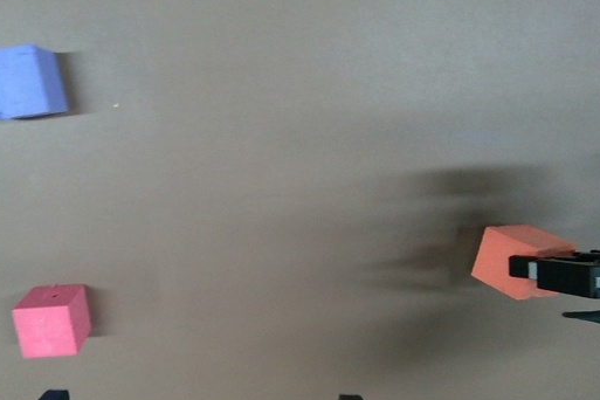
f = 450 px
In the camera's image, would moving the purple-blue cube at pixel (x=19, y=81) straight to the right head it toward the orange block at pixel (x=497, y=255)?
yes
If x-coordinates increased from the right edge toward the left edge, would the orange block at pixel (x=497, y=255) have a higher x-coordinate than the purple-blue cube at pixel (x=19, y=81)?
no
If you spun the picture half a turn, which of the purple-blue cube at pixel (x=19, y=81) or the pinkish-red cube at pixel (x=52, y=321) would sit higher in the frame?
the pinkish-red cube
